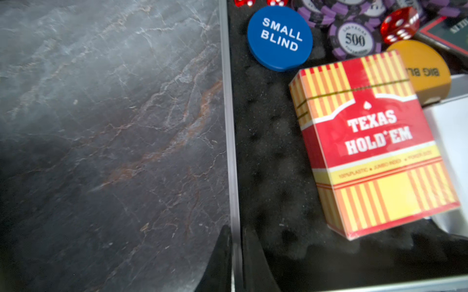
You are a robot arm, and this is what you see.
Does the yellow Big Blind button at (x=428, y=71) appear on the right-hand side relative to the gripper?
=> Yes
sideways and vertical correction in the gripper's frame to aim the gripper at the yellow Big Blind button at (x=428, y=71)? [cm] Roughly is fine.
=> It's 13 cm right and 8 cm up.
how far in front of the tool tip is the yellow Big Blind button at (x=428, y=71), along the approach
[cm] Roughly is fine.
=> Estimated 6 cm.
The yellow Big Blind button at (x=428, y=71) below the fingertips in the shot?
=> No.
